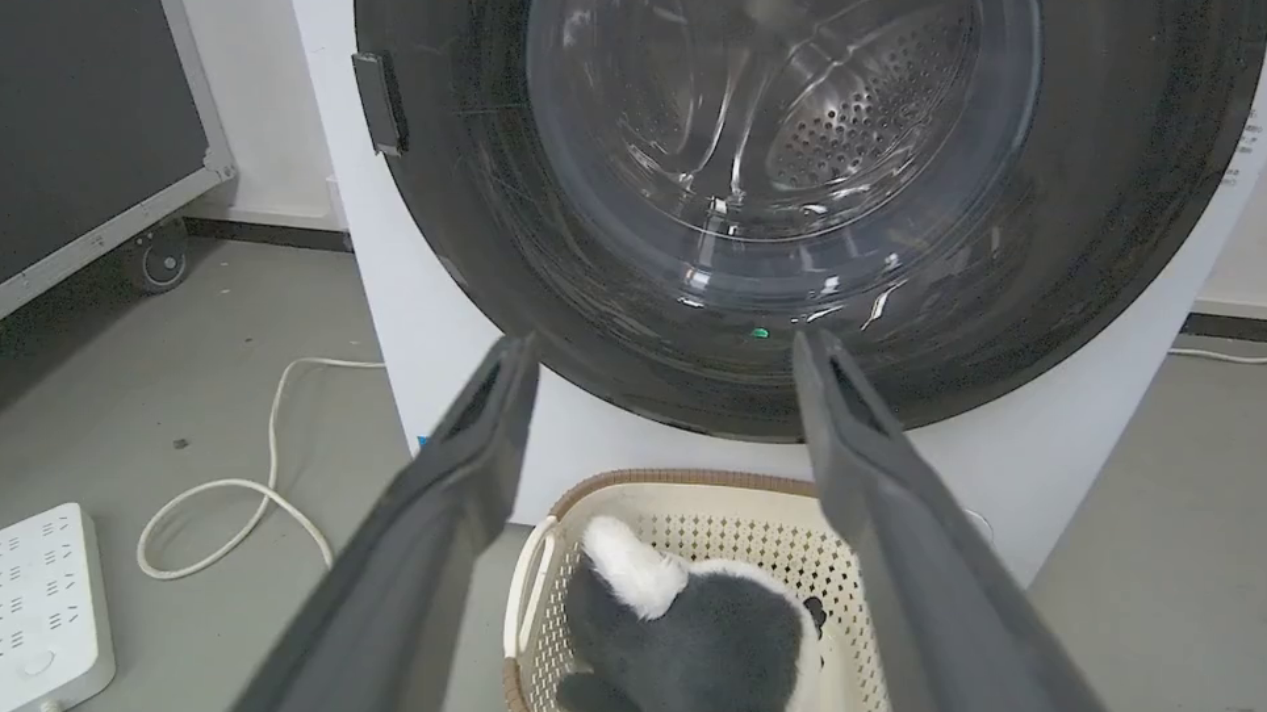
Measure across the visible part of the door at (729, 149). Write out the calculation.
Actual span ≈ 47.4 cm
Endpoints: (400, 149), (1233, 149)
Span in the image = 1233 - 400 = 833 px
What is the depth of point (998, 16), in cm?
35.9
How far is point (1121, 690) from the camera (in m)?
0.555
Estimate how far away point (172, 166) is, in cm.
100.2
